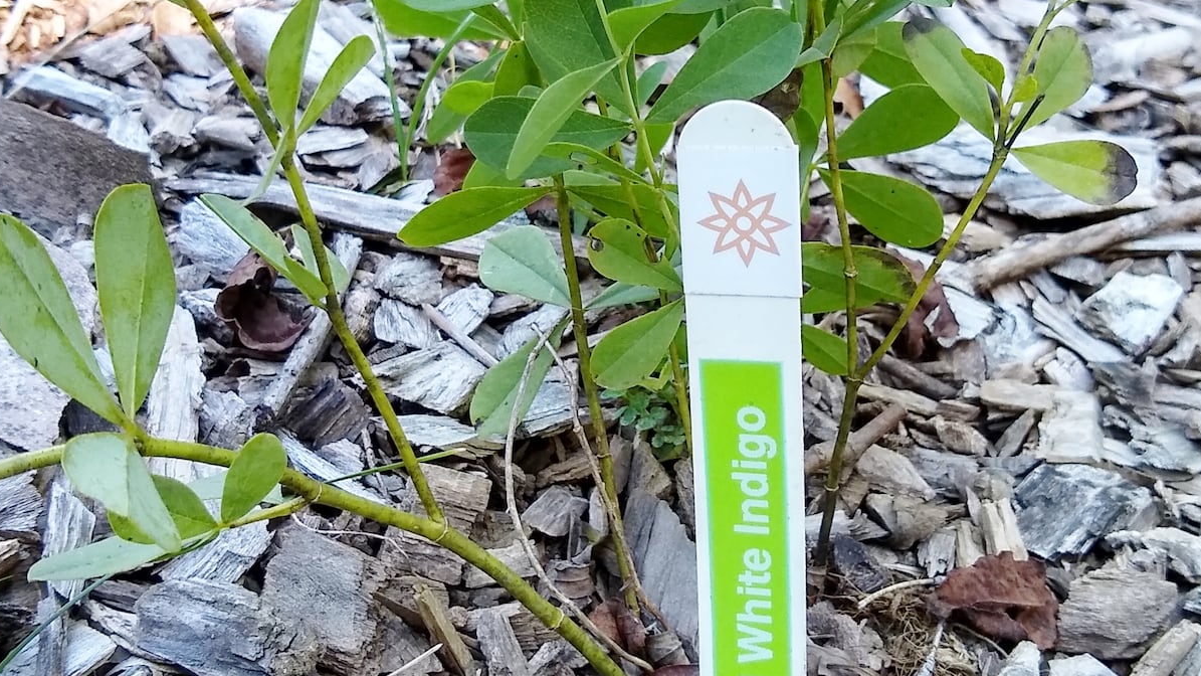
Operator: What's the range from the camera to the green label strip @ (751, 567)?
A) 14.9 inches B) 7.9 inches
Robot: A
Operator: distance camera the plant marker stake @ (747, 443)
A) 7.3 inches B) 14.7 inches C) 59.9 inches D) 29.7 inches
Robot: B
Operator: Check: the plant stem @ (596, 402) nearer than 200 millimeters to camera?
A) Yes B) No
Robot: B
